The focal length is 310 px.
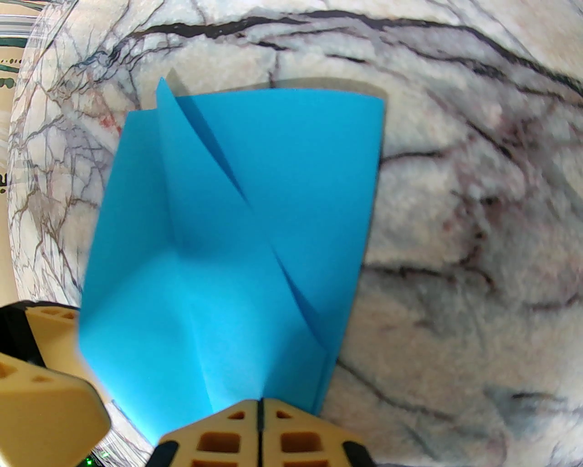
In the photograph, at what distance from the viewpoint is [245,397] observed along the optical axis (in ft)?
0.314

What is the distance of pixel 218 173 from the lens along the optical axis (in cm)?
8.5

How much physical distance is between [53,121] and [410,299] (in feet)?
0.830

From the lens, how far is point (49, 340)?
10.1 cm

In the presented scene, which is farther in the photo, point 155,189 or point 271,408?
point 155,189

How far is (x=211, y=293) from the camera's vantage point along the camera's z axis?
0.312ft

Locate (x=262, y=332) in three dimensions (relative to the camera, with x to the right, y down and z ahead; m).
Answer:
(-0.001, 0.028, 0.086)

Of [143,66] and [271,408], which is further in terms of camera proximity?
[143,66]

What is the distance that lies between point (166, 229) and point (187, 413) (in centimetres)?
7.6

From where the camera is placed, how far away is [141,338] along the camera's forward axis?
0.341 ft

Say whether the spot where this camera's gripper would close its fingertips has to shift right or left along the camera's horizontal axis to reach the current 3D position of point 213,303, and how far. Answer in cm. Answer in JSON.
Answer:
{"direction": "left", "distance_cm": 1.8}

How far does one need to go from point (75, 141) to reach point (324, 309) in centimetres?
17.0

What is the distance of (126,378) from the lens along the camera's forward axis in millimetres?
104

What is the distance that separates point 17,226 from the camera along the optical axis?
12.38 inches

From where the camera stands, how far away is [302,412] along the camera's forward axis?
7.3cm

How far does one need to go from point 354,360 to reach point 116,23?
7.42 inches

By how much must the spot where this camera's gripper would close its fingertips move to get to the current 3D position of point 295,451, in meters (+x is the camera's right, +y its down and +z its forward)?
(0.006, 0.008, -0.024)

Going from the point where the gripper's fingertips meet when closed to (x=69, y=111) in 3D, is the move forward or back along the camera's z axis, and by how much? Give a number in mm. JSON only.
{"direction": "forward", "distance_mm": 69}

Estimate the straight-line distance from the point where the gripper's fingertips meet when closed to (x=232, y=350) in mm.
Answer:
18

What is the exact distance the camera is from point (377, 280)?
0.222 ft

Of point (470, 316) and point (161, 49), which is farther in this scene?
point (161, 49)

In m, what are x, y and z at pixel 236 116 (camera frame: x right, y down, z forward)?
(-0.008, -0.034, 0.081)

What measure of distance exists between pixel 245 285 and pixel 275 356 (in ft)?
0.075

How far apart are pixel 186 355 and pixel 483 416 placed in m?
0.103

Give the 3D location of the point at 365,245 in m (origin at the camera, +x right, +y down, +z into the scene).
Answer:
(0.023, 0.002, 0.068)

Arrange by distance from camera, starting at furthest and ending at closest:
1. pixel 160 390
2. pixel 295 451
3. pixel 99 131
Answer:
pixel 99 131 → pixel 160 390 → pixel 295 451

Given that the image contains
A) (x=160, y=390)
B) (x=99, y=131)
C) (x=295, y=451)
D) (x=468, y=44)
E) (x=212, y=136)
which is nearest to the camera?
(x=468, y=44)
